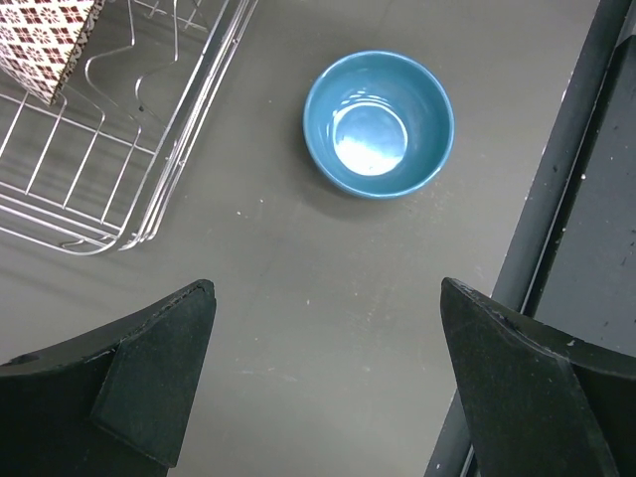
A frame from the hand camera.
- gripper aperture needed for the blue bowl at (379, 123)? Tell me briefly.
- Width-wise, the blue bowl at (379, 123) comes in at 11.6 centimeters.
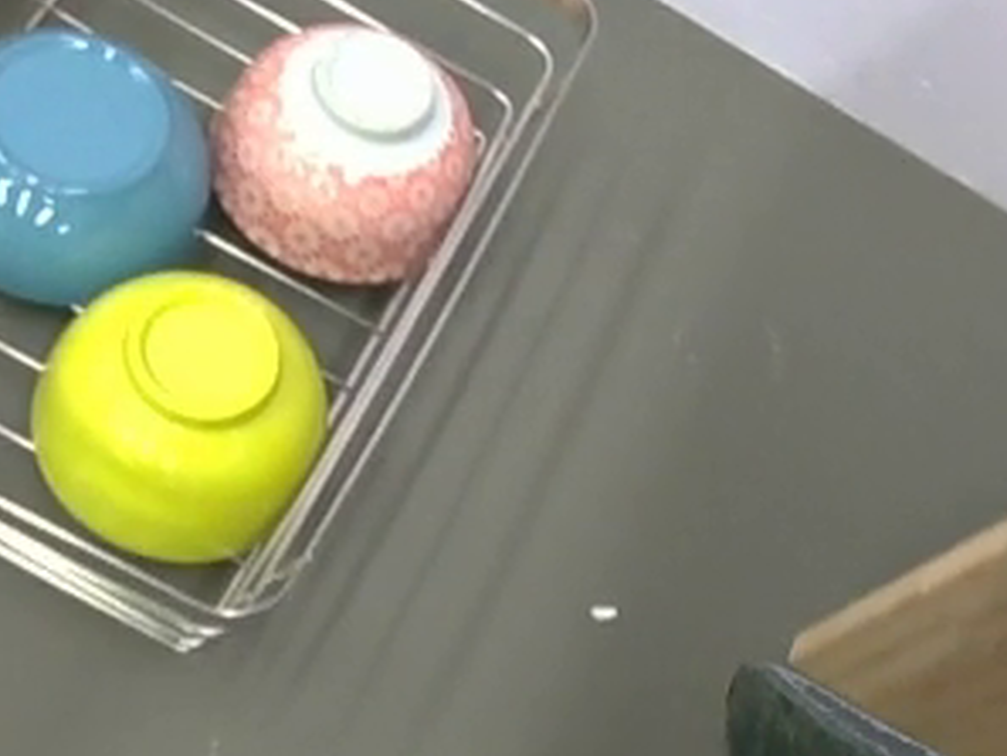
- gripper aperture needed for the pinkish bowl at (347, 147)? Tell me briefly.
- Width-wise, the pinkish bowl at (347, 147) comes in at 10.5 centimeters.
